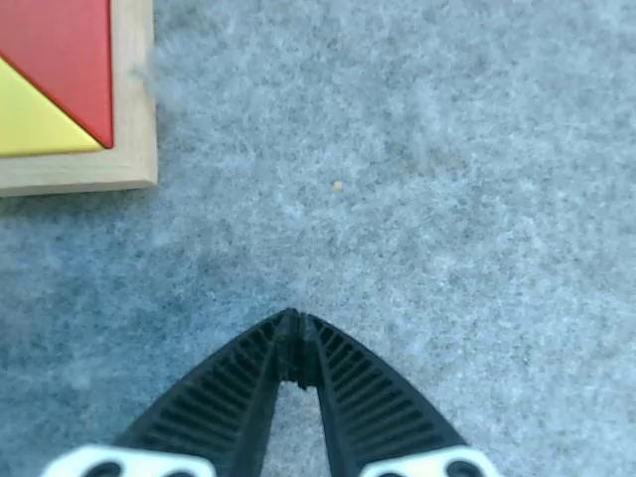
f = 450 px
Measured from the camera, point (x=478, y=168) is 0.142 m away.
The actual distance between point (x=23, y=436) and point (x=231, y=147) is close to 0.102 m.
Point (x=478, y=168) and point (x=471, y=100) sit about 0.022 m from each other.
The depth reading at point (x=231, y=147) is 0.139 m.
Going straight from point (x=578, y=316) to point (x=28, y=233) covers 0.168 m.
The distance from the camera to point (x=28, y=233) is 0.133 m.
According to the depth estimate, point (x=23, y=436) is 0.126 m from the camera.
